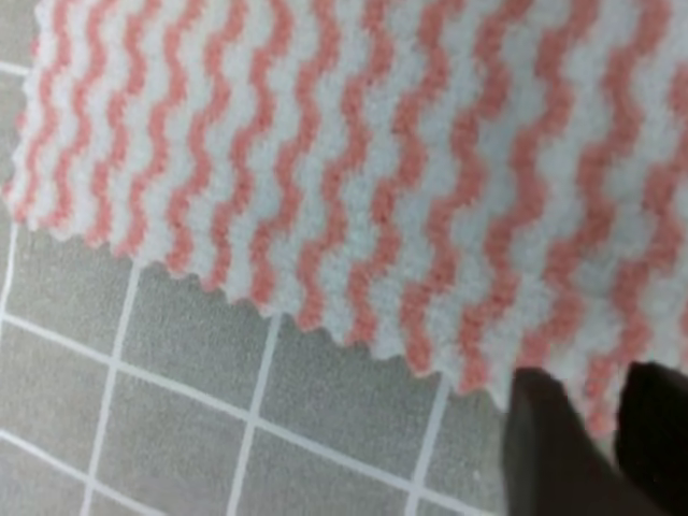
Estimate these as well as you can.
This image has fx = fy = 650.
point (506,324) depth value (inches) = 6.0
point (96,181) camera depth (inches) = 7.5
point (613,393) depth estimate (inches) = 5.7
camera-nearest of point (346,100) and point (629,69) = point (629,69)
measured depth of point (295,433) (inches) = 6.8
